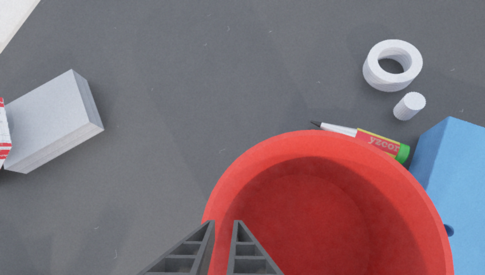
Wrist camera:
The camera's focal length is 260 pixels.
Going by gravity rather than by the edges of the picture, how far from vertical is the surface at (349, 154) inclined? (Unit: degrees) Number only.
1
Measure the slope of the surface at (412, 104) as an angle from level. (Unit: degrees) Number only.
0
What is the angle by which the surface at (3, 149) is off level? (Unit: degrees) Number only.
89
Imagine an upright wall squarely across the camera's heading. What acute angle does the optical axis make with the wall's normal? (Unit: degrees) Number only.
69
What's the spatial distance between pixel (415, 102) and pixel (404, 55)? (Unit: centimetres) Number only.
6.2
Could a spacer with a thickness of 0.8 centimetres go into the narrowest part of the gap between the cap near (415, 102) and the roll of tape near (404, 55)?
Yes.
